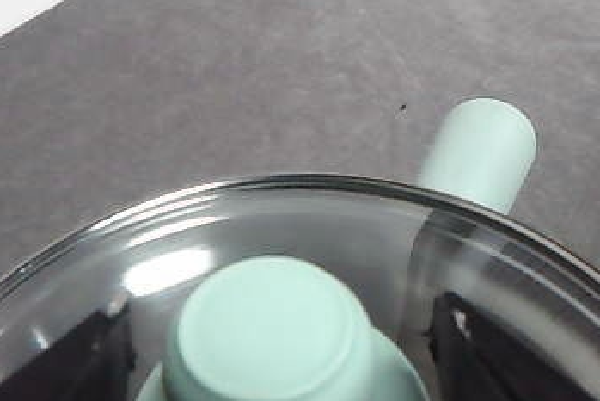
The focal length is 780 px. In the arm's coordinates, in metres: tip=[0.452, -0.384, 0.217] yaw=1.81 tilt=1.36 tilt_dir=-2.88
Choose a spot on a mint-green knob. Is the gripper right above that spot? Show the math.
Mint-green knob: pixel (279, 381)
Spot straight below the gripper: (289, 321)
Error right in the image ≈ -0.002 m
Error up in the image ≈ -0.015 m
Image right, in the arm's axes = (cos(yaw), sin(yaw)) = (cos(1.81), sin(1.81)) = (-0.237, 0.972)
Image up, in the arm's axes = (-sin(yaw), cos(yaw)) = (-0.972, -0.237)
Move = error right × image right + error up × image up = -0.002 × (-0.237, 0.972) + (-0.015) × (-0.972, -0.237) = (0.015, 0.002) m
Target = tip + move = (0.452, -0.384) + (0.015, 0.002) = (0.467, -0.382) m
Distance to move = √(0.015² + 0.002²) = 0.015 m
Lined up (within 0.02 m)? 0.015 < 0.02, so yes
